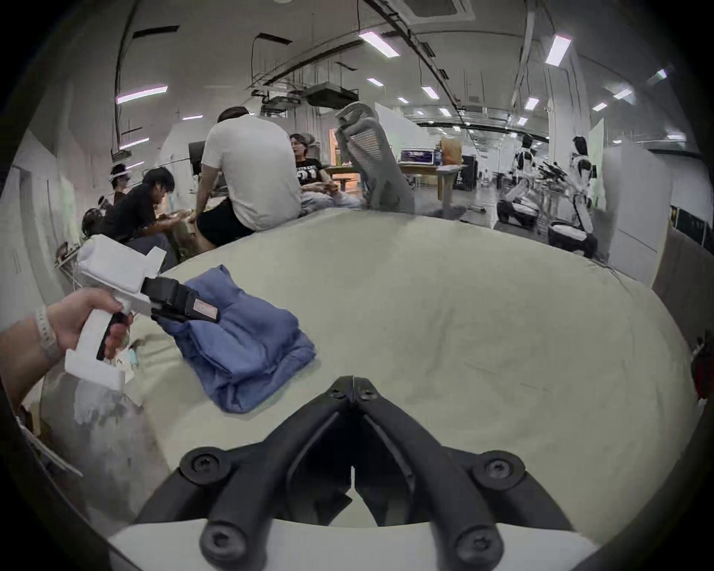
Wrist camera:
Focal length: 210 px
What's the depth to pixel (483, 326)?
31.7cm
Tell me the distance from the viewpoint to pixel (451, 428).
18.3cm
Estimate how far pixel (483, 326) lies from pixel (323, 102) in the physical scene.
747.9cm
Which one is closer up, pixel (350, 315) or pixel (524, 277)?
pixel (350, 315)
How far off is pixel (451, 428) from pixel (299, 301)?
33.6cm
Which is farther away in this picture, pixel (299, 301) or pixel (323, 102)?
pixel (323, 102)
